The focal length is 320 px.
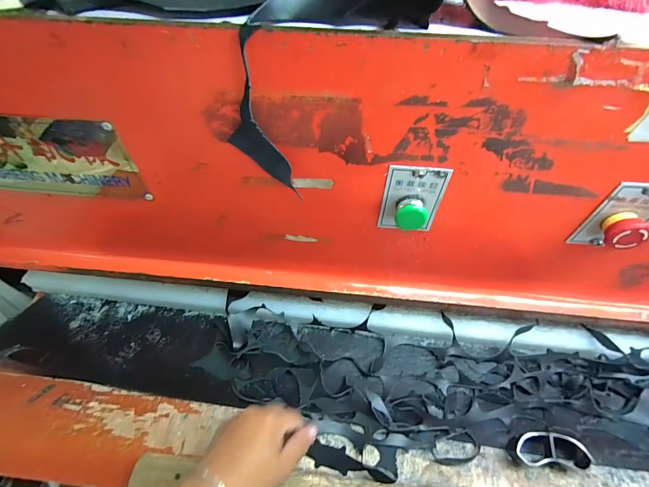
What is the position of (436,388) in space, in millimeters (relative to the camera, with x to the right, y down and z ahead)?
(162, 209, 460)

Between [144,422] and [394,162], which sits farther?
[144,422]

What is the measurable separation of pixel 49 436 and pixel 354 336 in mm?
431

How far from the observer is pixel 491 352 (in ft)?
1.595

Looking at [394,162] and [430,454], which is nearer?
[394,162]

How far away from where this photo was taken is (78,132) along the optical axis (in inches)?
12.24

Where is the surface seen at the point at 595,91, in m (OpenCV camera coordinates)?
(0.200, -0.112, 0.235)

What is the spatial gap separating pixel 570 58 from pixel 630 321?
1.380 feet

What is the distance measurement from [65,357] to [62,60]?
1.384ft

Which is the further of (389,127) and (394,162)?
(394,162)

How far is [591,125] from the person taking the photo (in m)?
0.256

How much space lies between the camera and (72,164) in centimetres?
34.5

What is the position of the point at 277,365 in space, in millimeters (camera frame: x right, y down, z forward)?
(-69, 178, 464)

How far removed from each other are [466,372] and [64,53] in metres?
0.589

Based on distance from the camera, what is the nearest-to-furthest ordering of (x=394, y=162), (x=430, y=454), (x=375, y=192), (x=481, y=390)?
1. (x=394, y=162)
2. (x=375, y=192)
3. (x=430, y=454)
4. (x=481, y=390)

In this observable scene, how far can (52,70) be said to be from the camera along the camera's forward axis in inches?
10.47

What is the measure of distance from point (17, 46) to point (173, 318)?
1.300 feet

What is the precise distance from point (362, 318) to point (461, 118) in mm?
330

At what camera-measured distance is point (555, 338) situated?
477mm

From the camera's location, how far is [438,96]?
9.85 inches

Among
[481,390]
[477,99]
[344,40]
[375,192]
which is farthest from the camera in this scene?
[481,390]

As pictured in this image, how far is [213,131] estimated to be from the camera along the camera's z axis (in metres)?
0.297

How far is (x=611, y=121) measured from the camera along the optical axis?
25.2 cm
